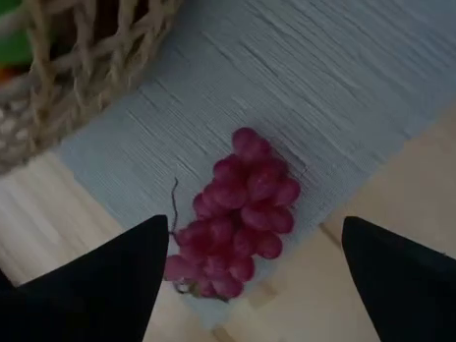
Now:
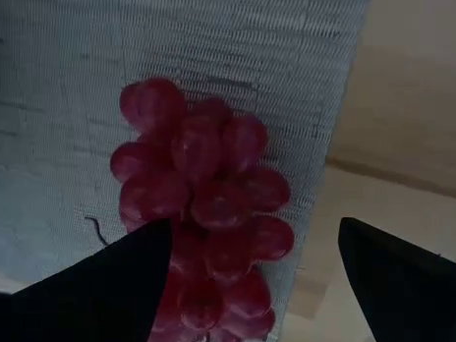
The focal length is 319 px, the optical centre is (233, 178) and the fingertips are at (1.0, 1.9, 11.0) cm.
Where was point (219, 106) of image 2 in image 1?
[283, 166]
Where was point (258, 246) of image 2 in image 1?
[263, 246]
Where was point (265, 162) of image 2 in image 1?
[289, 207]
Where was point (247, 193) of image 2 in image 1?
[272, 217]
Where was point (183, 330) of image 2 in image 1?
[197, 267]
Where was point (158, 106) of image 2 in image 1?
[258, 153]
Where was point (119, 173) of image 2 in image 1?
[216, 173]
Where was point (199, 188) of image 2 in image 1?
[252, 202]
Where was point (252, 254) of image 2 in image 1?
[257, 248]
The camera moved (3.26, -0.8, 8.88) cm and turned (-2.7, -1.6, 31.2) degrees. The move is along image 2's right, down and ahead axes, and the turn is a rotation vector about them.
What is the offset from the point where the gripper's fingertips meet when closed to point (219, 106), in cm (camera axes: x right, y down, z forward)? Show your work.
Match in image 1: (283, 166)
Lens distortion: small
Corrected for the turn = (283, 166) rotated by (2.7, 1.6, -31.2) degrees = (274, 125)
Parallax in x = 274 - 219 = 55 px
Pixels from centre = 274 - 233 = 41 px
Depth = (focal length * move right - pixels from centre * move ahead) / parallax = (319 * 3.26 - 41 * 8.88) / 55 = (1039.94 - 364.08) / 55 = 675.86 / 55 = 12.3 cm
Right of the camera = (x - centre x) * depth / focal length = (219 - 233) * 12.3 / 319 = -0.5 cm
Down from the camera = (y - centre y) * depth / focal length = (106 - 178) * 12.3 / 319 = -2.8 cm
Offset = (right, down, depth) - fingertips = (-0.5, -2.8, 12.3) - (1.0, 1.9, 11.0) = (-1.5, -4.7, 1.3) cm
Between the fingers? no
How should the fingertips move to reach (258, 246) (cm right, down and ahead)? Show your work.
Match in image 1: (263, 246)
Lens distortion: small
Corrected for the turn = (263, 246) rotated by (2.7, 1.6, -31.2) degrees = (298, 204)
Parallax in y = 204 - 246 = -42 px
Pixels from centre = 204 - 178 = 26 px
Depth = (focal length * move down - pixels from centre * move ahead) / parallax = (319 * (-0.8) - 26 * 8.88) / (-42) = (-255.2 - 230.88) / (-42) = -486.08 / (-42) = 11.6 cm
Right of the camera = (x - centre x) * depth / focal length = (258 - 233) * 11.6 / 319 = 0.9 cm
Down from the camera = (y - centre y) * depth / focal length = (246 - 178) * 11.6 / 319 = 2.5 cm
Offset = (right, down, depth) - fingertips = (0.9, 2.5, 11.6) - (1.0, 1.9, 11.0) = (-0.1, 0.6, 0.6) cm
Between the fingers? yes
